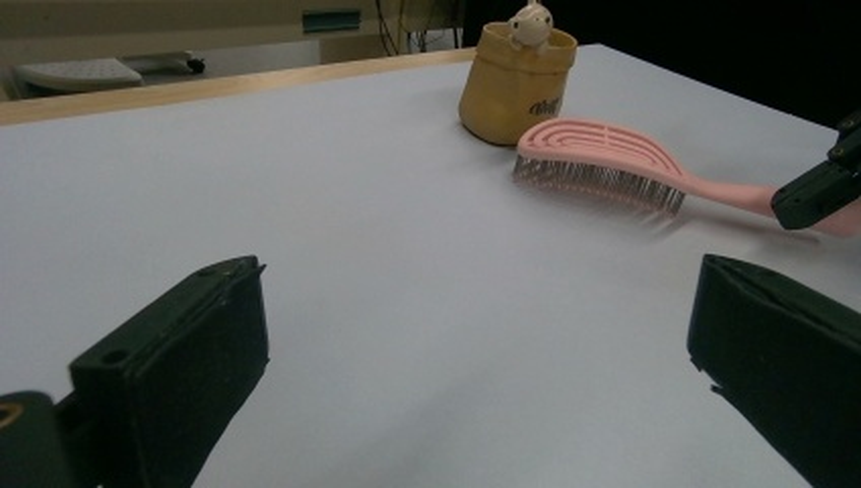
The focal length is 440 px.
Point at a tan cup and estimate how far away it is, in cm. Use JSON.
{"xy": [518, 76], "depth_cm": 32.0}
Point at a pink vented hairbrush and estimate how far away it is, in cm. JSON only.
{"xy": [589, 157], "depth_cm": 28.9}
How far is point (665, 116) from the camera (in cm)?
45.9
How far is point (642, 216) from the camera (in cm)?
30.1
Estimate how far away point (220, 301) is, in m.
0.070
